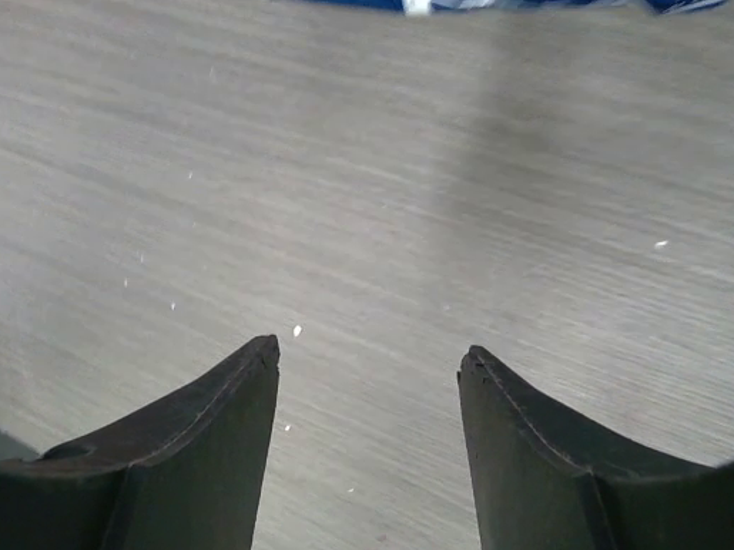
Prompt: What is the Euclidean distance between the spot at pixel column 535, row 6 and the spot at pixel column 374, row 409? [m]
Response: Approx. 0.19 m

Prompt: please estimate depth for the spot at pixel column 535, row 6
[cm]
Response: Approx. 19 cm

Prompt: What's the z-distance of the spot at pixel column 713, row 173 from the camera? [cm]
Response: Approx. 20 cm

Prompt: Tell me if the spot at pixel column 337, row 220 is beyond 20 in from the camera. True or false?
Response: False

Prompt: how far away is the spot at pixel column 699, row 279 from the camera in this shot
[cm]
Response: Approx. 21 cm

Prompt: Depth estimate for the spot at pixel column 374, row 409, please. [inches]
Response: Approx. 11 in

